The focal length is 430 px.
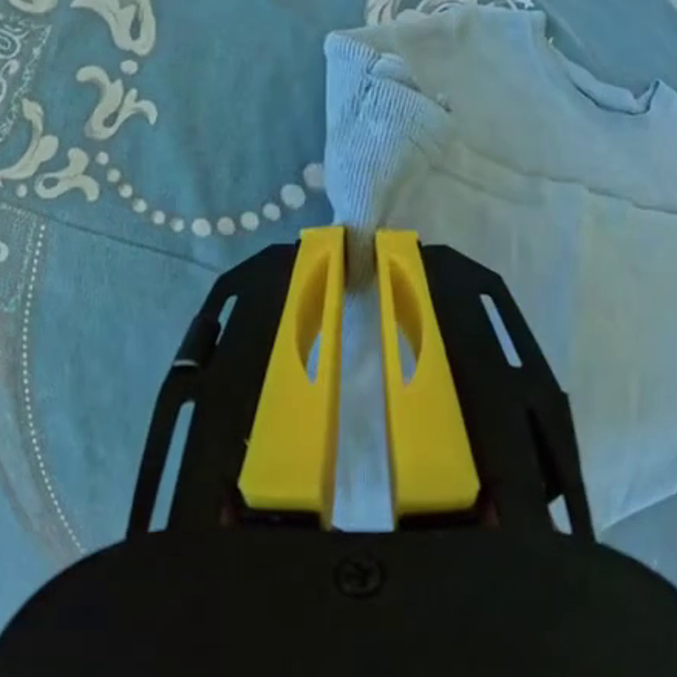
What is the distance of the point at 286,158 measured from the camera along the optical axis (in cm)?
22.9

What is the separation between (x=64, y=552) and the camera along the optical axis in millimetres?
209

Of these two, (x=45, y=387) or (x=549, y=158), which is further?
(x=549, y=158)

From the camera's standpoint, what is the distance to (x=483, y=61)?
0.844 feet

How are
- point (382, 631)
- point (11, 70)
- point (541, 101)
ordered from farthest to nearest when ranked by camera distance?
1. point (541, 101)
2. point (11, 70)
3. point (382, 631)

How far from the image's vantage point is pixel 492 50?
258 millimetres

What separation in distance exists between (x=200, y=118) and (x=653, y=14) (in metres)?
0.57

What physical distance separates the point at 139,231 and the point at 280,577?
0.658 ft

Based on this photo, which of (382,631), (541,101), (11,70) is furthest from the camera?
(541,101)

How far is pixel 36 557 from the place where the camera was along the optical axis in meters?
0.20

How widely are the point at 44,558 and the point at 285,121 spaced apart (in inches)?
11.47

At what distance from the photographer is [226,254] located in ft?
0.74

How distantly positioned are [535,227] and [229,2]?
25.6cm

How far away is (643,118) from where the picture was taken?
0.33 meters

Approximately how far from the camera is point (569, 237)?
11.54 inches

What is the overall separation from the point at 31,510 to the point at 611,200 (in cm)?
47.1

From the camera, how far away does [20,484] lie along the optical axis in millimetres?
198

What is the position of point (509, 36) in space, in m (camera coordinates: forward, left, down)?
(0.261, -0.133, -0.227)

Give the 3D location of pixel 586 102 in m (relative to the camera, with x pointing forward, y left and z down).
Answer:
(0.303, -0.221, -0.198)

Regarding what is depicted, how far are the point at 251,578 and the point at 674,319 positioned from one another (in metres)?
0.45

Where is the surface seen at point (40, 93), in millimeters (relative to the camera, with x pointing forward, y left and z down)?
(178, 166, -123)

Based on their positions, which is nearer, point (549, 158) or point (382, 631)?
point (382, 631)

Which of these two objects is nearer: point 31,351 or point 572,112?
point 31,351
